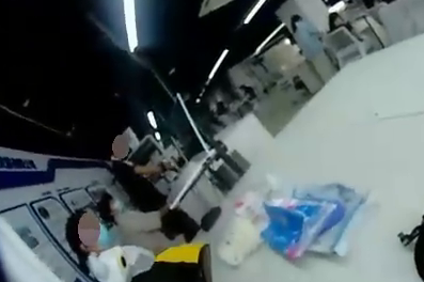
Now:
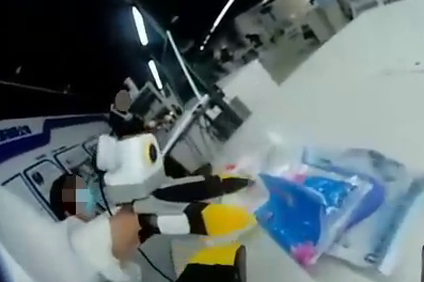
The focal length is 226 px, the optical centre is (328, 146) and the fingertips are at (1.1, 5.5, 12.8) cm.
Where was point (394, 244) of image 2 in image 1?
[344, 236]
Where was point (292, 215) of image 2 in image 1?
[285, 230]
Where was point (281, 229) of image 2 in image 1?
[278, 239]
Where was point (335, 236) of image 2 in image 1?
[312, 238]
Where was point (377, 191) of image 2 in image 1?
[340, 208]
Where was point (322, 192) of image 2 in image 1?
[304, 212]
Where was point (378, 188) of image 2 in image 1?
[341, 207]
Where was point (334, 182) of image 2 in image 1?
[313, 206]
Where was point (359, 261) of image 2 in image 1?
[325, 250]
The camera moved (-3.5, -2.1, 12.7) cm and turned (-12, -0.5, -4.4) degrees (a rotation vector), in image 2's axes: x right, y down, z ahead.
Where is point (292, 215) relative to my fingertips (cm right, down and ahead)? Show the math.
In image 1: (285, 230)
Lens distortion: too large to triangulate
Estimated depth: about 24.5 cm
Right of the camera: about -4.2 cm
Down from the camera: about 7.8 cm
From the fingertips = (right, down, depth) - fingertips = (-4.2, 7.8, 24.5) - (1.1, 5.5, 12.8) = (-5.3, 2.3, 11.7) cm
Between the fingers? no
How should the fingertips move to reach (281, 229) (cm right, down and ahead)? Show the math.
In image 1: (278, 239)
Lens distortion: too large to triangulate
Estimated depth: about 24.0 cm
Right of the camera: about -5.4 cm
Down from the camera: about 9.4 cm
From the fingertips = (right, down, depth) - fingertips = (-5.4, 9.4, 24.0) - (1.1, 5.5, 12.8) = (-6.5, 3.9, 11.2) cm
Between the fingers? no
